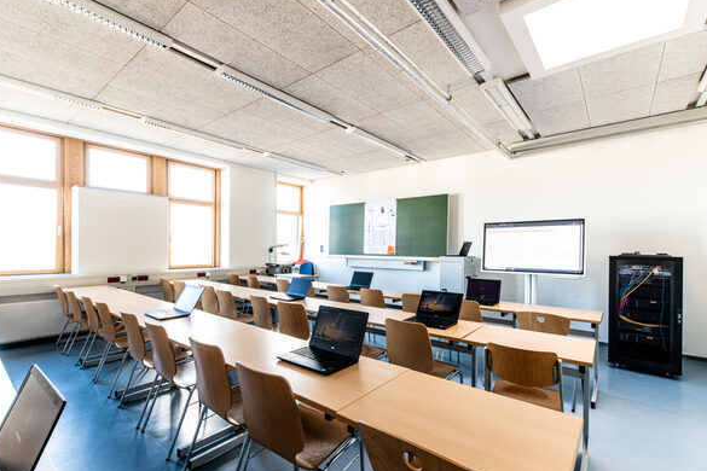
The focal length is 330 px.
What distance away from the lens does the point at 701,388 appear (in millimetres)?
3414

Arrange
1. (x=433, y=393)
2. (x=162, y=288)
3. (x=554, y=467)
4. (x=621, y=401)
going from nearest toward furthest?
(x=554, y=467) < (x=433, y=393) < (x=621, y=401) < (x=162, y=288)

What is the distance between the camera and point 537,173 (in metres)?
5.51

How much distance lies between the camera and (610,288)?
164 inches

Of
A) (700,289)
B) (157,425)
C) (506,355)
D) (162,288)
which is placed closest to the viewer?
(506,355)

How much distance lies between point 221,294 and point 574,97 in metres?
4.90

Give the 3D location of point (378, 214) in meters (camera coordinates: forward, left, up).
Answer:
(7.35, -0.55, 0.43)

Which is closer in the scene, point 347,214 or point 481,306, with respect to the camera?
point 481,306

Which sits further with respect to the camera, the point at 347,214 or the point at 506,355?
the point at 347,214

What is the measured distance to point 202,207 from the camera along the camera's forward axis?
23.2 feet

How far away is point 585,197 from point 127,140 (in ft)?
24.0

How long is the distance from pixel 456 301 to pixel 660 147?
13.1 feet

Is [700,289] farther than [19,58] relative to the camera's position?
Yes

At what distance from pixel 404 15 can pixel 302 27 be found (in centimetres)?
81

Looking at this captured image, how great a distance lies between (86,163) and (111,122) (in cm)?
119

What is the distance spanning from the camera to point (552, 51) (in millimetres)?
2917

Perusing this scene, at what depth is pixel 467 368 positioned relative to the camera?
3.83 metres

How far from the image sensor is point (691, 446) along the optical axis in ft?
7.85

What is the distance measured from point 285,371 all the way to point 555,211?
16.8 feet

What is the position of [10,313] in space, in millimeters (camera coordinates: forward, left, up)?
(4338, 4588, -1058)

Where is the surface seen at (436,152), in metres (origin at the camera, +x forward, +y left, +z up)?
(6.15, -1.51, 1.48)

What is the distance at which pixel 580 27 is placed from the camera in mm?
2593

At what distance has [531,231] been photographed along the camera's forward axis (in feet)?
15.7
